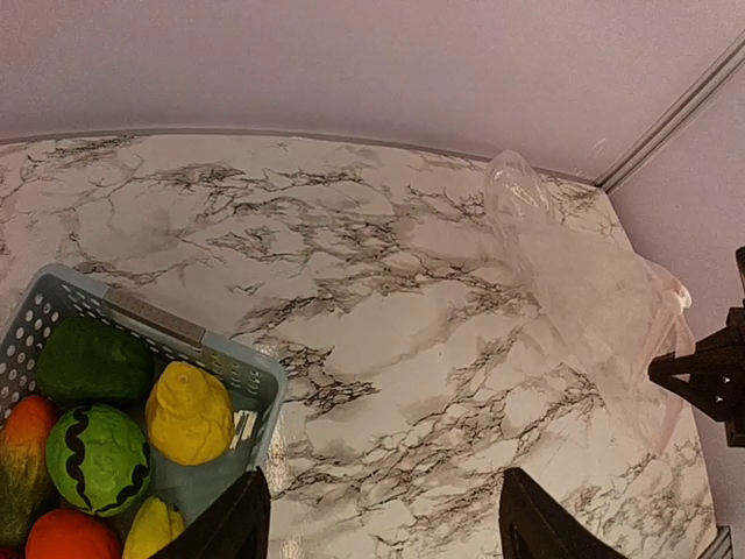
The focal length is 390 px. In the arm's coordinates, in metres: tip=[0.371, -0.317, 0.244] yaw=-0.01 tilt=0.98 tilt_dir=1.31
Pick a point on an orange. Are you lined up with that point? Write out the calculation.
Orange: at (89, 535)
Going straight down, the gripper lands at: (284, 485)
Error right in the picture ≈ -0.141 m
Error up in the picture ≈ -0.054 m
Picture right, in the arm's axes = (cos(yaw), sin(yaw)) = (cos(-0.01), sin(-0.01)) = (1.000, -0.010)
Picture up, in the arm's axes = (-sin(yaw), cos(yaw)) = (0.010, 1.000)
Move = error right × picture right + error up × picture up = -0.141 × (1.000, -0.010) + (-0.054) × (0.010, 1.000) = (-0.142, -0.053) m
Goal = tip + move = (0.371, -0.317) + (-0.142, -0.053) = (0.229, -0.370) m
Length of the move = √((-0.142)² + (-0.053)²) = 0.152 m
Lined up (within 0.02 m)? 0.152 ≥ 0.02, so no
